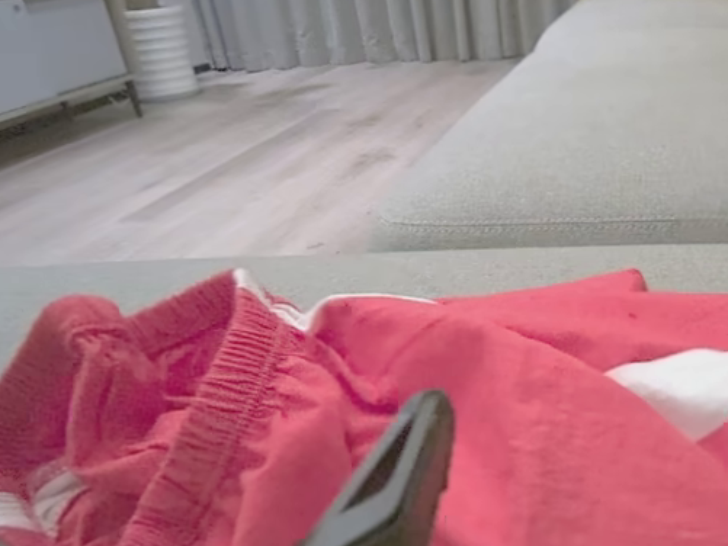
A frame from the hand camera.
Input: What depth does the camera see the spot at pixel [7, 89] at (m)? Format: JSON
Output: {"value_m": 2.69}
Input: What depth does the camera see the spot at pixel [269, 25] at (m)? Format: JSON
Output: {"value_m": 4.08}
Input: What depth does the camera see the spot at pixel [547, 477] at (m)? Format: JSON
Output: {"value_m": 0.17}
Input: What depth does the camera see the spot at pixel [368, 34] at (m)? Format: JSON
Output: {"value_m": 3.90}
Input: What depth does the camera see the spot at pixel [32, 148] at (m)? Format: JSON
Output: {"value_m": 2.94}
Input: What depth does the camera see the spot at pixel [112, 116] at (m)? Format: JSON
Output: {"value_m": 3.32}
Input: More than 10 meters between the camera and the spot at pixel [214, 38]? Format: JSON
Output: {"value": false}
